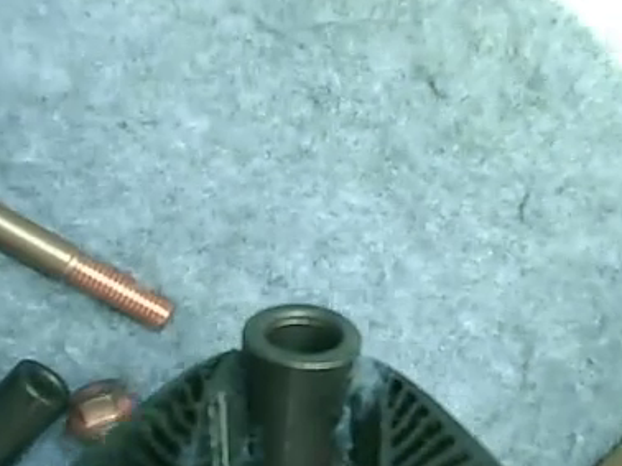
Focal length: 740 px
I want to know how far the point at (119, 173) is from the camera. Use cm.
20.0 cm
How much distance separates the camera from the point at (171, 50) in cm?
19.6 cm
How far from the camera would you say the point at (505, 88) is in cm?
20.2 cm
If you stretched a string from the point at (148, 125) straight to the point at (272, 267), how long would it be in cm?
5.0 cm
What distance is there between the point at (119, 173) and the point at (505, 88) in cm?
10.7 cm
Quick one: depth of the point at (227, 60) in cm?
19.7 cm
